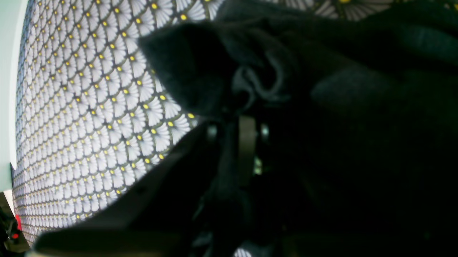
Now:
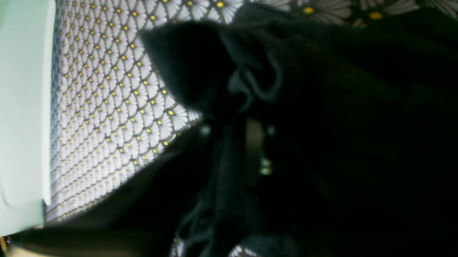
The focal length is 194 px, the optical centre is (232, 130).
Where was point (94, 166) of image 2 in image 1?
[63, 129]
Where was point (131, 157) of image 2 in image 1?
[104, 120]
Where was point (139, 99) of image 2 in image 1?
[115, 53]
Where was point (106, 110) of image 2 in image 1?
[77, 65]
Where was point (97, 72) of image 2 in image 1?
[67, 19]
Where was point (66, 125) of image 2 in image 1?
[31, 81]
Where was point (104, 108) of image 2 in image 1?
[74, 62]
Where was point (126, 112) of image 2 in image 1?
[100, 69]
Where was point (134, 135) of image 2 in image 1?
[108, 95]
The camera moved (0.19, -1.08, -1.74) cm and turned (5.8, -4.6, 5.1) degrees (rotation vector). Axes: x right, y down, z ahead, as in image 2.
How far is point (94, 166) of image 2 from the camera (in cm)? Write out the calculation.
Same point in image 1: (63, 129)
Lens distortion: small
Without the rotation = (63, 129) rotated by (-5.8, 4.6, -5.1) degrees = (89, 162)
Parallax in x = 89 - 94 = -5 px, too small to triangulate
Estimated depth ≈ 33.2 cm
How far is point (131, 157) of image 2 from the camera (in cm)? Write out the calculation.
Same point in image 1: (104, 120)
Lens distortion: small
Without the rotation = (104, 120) rotated by (-5.8, 4.6, -5.1) degrees = (125, 150)
Parallax in y = 150 - 157 = -7 px, too small to triangulate
Estimated depth ≈ 25.7 cm
